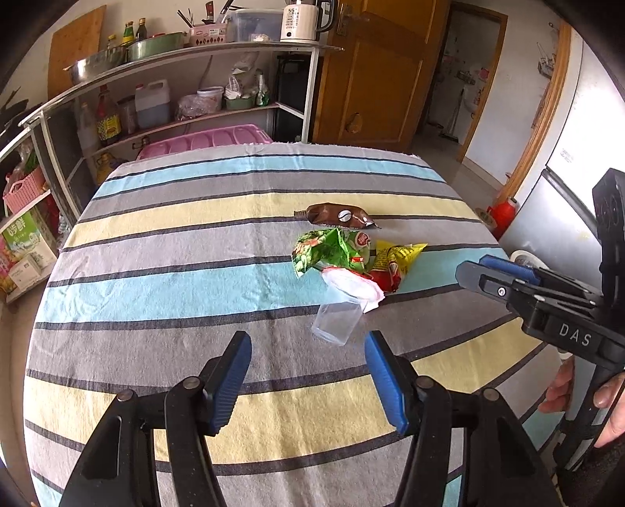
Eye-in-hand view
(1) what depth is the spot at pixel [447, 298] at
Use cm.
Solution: About 19.8 centimetres from the camera.
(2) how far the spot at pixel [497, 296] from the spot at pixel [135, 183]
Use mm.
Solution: I'd say 422 millimetres.
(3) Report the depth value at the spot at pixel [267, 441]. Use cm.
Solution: Approximately 11.5 centimetres.
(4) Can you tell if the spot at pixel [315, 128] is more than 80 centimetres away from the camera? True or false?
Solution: true
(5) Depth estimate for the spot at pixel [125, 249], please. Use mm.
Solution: Looks like 189 millimetres.
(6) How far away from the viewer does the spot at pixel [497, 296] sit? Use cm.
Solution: 11.4 centimetres or so.
